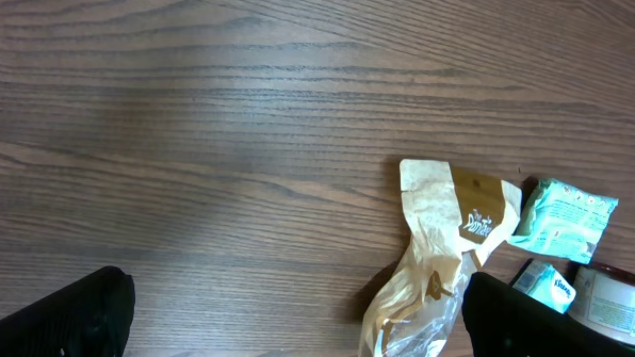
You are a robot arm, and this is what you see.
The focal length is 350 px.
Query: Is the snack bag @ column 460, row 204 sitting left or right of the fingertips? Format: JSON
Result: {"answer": "right"}
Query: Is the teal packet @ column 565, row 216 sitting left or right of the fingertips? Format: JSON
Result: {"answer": "right"}
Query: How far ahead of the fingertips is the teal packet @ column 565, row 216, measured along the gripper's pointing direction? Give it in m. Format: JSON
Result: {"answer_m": 0.213}
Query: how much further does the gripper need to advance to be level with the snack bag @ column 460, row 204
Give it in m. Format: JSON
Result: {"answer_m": 0.168}
